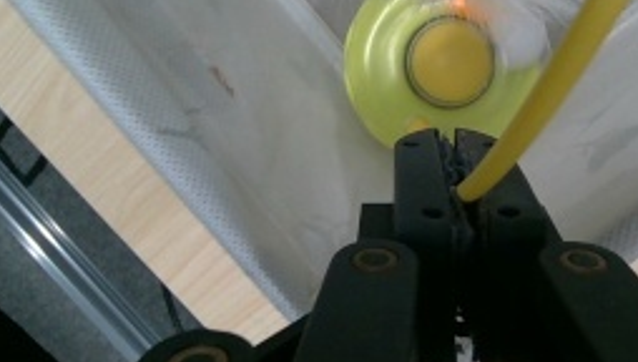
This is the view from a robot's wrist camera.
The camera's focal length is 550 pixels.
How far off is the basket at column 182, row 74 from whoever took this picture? 14.6 cm
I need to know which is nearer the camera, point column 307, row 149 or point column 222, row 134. point column 222, row 134
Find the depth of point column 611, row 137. 14.5 cm
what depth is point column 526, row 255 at 8.0 cm
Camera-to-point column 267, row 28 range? 23.6 cm
